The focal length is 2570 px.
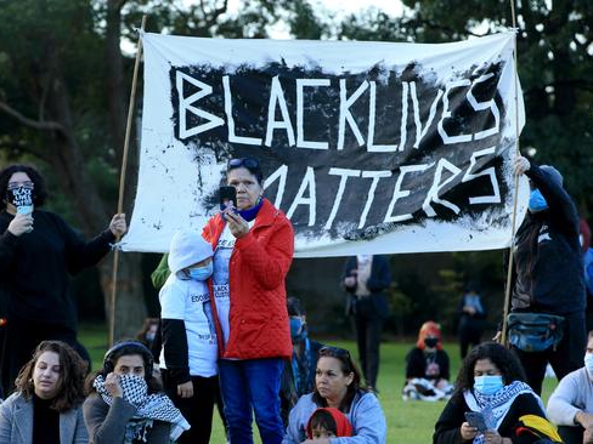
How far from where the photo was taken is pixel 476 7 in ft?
143

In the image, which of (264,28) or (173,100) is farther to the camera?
(264,28)

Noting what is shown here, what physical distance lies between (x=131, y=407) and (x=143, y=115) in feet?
12.4

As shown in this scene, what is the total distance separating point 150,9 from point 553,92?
24.4 feet

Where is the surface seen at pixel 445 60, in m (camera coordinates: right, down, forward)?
(1.00, -1.09, 17.27)

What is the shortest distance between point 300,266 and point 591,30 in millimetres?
22761

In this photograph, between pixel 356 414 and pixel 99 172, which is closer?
pixel 356 414

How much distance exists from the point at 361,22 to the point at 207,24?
3261mm

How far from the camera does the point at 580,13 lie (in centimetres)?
4383

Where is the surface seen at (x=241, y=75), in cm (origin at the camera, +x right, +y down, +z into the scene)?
(-37, -98, 1722)

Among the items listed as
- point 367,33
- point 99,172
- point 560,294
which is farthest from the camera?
point 99,172

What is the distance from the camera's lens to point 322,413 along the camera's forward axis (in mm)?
13647

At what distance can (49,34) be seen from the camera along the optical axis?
43299mm

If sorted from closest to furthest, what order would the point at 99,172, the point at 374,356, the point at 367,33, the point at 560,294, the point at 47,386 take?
the point at 47,386
the point at 560,294
the point at 374,356
the point at 367,33
the point at 99,172

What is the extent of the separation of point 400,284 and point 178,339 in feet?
171

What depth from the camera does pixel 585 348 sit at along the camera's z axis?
16.9m

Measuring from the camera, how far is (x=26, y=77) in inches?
1880

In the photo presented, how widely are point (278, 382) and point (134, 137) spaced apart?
35.7m

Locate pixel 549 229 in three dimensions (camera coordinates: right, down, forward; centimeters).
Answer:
(164, 5, 1664)

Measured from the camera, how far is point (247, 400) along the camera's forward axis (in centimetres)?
1455

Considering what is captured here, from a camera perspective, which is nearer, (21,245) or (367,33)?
(21,245)

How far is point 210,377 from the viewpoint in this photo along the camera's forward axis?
1458 cm

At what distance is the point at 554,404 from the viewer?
15357 millimetres
